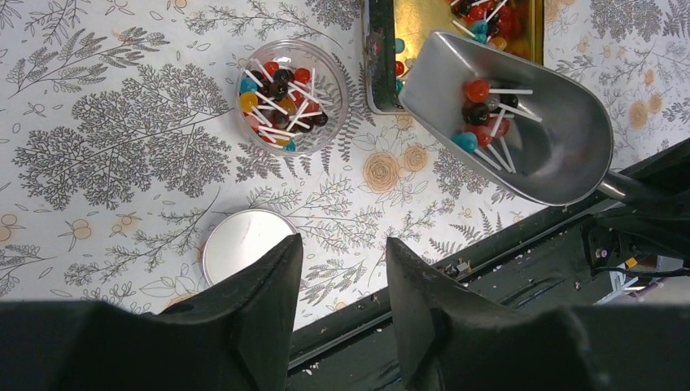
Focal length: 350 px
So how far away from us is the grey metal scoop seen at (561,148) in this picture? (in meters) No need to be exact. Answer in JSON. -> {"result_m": 0.24}
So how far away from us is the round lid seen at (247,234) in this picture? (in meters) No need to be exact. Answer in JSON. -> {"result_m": 0.31}
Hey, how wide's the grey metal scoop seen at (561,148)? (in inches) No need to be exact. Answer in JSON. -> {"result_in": 3}
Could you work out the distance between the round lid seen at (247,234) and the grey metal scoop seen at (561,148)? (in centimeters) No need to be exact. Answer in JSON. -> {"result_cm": 25}
